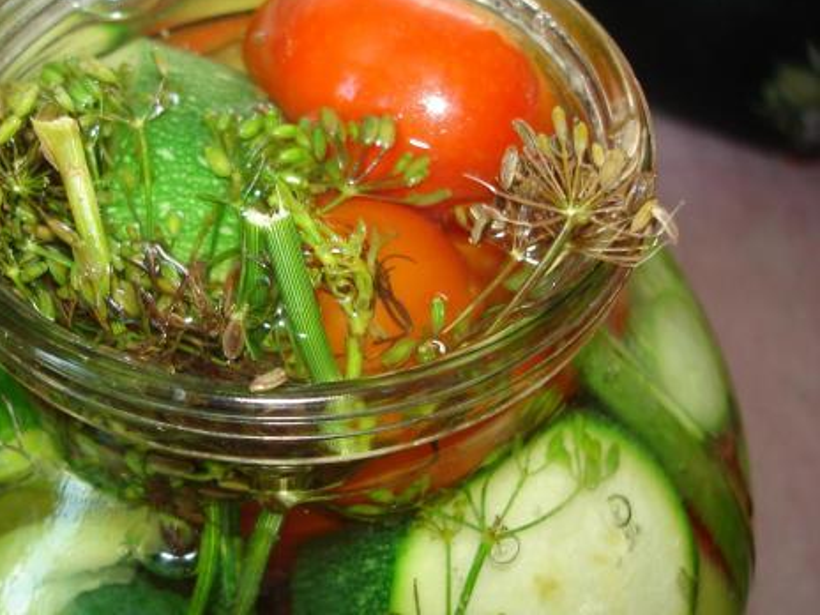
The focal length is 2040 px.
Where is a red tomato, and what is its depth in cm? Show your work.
Location: (400, 68)
Edges: (258, 11), (545, 124)
Apparent size = √((545 − 258)² + (124 − 11)²) = 308 px
True size ≈ 4.0 cm
Distance from the camera = focal length × true size / apparent size = 2040 × 4.0 / 308 = 26.5 cm
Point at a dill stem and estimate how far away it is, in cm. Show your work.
Location: (304, 315)
Edges: (273, 214), (349, 453)
Apparent size = √((349 − 273)² + (453 − 214)²) = 251 px
True size ≈ 2.9 cm
Distance from the camera = focal length × true size / apparent size = 2040 × 2.9 / 251 = 23.6 cm
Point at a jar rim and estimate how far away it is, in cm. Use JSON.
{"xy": [239, 402], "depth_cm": 23.0}
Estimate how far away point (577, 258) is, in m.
0.247
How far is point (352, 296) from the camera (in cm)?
24.1
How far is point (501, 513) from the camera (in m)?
0.255
